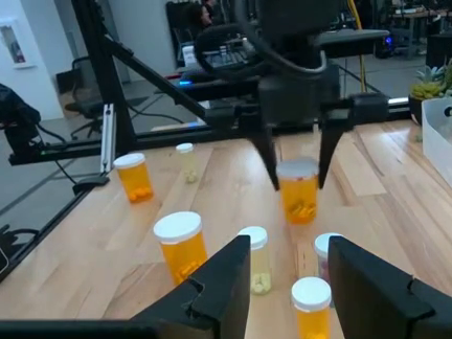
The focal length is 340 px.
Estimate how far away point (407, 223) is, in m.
0.38
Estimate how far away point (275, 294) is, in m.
0.31
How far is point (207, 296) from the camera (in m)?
0.07
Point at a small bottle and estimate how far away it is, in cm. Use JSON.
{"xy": [260, 265], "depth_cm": 30.1}
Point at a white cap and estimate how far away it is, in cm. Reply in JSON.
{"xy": [311, 289], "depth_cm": 23.0}
